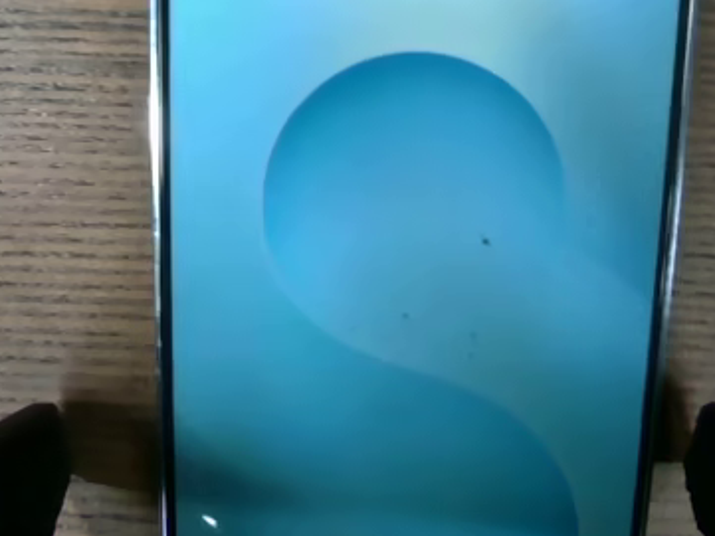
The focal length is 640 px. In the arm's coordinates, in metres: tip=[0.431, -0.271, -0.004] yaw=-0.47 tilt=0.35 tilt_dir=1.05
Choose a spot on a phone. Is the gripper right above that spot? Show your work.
Phone: pixel (422, 210)
Spot straight below the gripper: (379, 438)
Error right in the picture ≈ 0.006 m
Error up in the picture ≈ 0.034 m
Picture right, in the arm's axes = (cos(yaw), sin(yaw)) = (cos(-0.47), sin(-0.47)) = (0.892, -0.453)
Picture up, in the arm's axes = (-sin(yaw), cos(yaw)) = (0.453, 0.892)
Move = error right × picture right + error up × picture up = 0.006 × (0.892, -0.453) + 0.034 × (0.453, 0.892) = (0.021, 0.028) m
Goal = tip + move = (0.431, -0.271) + (0.021, 0.028) = (0.452, -0.243) m
Length of the move = √(0.021² + 0.028²) = 0.035 m
Lined up (within 0.02 m)? 0.035 ≥ 0.02, so no
